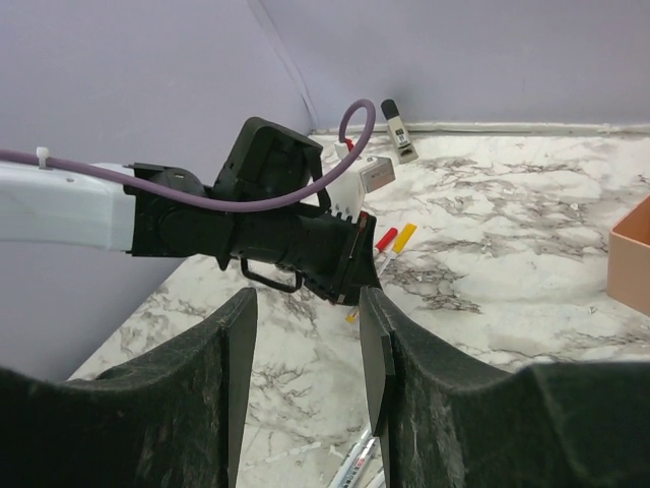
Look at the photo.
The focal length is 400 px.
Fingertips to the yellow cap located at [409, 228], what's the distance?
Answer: 43.3 cm
